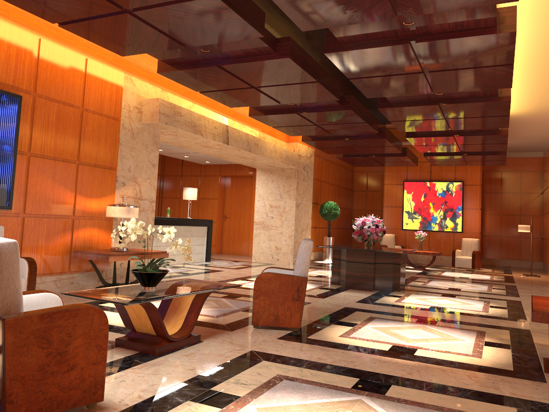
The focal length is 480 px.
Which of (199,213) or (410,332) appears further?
(199,213)

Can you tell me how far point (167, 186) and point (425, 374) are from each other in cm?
1443

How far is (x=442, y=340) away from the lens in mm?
4916

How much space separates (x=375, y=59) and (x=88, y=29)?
11.6ft

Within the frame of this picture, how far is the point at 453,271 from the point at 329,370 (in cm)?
1136

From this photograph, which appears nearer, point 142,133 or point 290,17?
point 290,17

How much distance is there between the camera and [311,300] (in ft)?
23.5

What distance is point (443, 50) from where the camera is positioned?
5.68 metres

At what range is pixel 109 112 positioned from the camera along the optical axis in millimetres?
7481

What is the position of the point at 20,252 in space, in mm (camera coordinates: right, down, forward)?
(-3286, 846, 6149)

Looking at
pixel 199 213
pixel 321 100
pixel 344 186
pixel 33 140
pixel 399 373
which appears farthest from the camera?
pixel 344 186

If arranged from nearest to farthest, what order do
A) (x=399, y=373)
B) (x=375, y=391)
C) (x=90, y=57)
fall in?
(x=375, y=391) < (x=399, y=373) < (x=90, y=57)

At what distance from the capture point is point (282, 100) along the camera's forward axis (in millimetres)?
8346

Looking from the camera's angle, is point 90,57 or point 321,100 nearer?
point 90,57

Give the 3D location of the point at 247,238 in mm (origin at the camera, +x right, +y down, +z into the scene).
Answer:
(-910, 1730, 15975)

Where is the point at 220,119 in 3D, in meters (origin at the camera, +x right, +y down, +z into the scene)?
(-1.19, -1.49, 10.53)

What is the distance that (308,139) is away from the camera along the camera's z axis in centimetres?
1225

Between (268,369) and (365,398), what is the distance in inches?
32.2

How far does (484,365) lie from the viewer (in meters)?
4.05

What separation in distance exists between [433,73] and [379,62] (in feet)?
2.89

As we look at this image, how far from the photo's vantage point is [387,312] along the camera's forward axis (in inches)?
253

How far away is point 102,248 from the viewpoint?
290 inches

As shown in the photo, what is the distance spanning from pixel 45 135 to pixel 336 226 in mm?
12908
